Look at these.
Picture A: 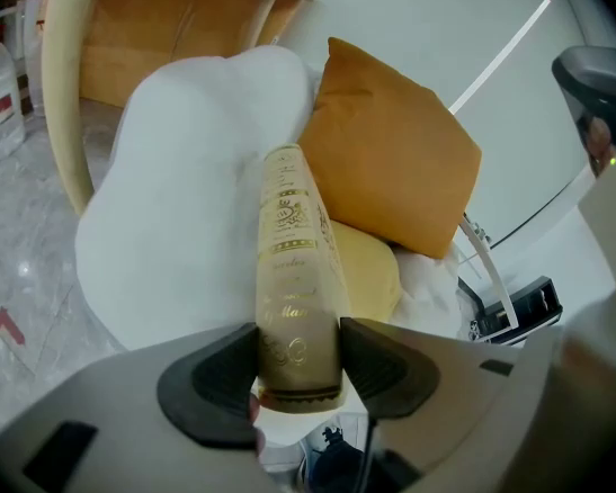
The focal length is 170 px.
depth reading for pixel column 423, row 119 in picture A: 255 millimeters.
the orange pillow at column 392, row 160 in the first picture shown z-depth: 278 millimeters.
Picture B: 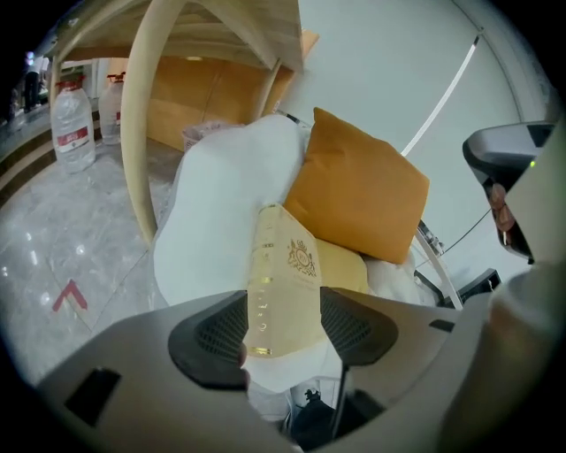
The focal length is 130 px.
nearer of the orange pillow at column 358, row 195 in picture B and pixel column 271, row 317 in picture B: Pixel column 271, row 317 in picture B.
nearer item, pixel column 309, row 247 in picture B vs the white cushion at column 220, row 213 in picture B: The white cushion at column 220, row 213 in picture B.
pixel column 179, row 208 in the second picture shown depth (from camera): 174 millimeters.
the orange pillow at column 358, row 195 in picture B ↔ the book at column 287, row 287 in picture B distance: 292 millimeters.
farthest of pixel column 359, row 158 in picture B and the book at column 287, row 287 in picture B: Pixel column 359, row 158 in picture B.
